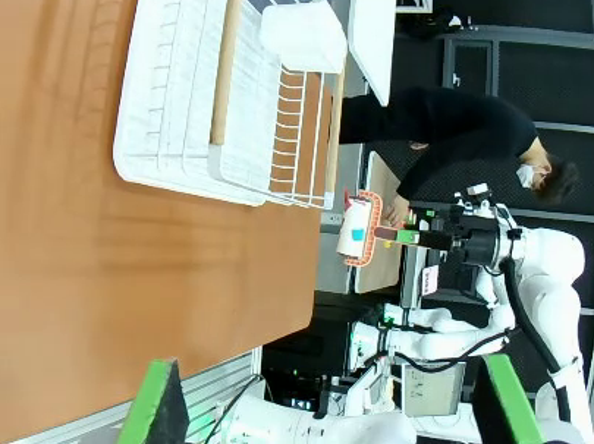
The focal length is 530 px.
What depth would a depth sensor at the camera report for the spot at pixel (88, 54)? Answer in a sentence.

In this image, the depth of the spot at pixel (88, 54) is roughly 19.0 inches.

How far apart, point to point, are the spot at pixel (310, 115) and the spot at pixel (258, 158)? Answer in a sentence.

Measured in 3D, the distance from the spot at pixel (310, 115) to the spot at pixel (258, 158) is 11.7 inches.

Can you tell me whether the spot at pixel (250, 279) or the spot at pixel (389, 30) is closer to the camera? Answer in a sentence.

Between the spot at pixel (250, 279) and the spot at pixel (389, 30), the one that comes first in depth is the spot at pixel (250, 279).

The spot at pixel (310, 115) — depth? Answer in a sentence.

The spot at pixel (310, 115) is at a depth of 45.7 inches.

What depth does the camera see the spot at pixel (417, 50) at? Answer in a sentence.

In camera coordinates, the spot at pixel (417, 50) has a depth of 153.5 inches.

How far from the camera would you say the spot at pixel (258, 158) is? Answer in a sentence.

Along the camera's viewing axis, the spot at pixel (258, 158) is 35.8 inches out.

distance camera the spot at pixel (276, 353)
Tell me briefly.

The spot at pixel (276, 353) sits 84.8 inches from the camera.

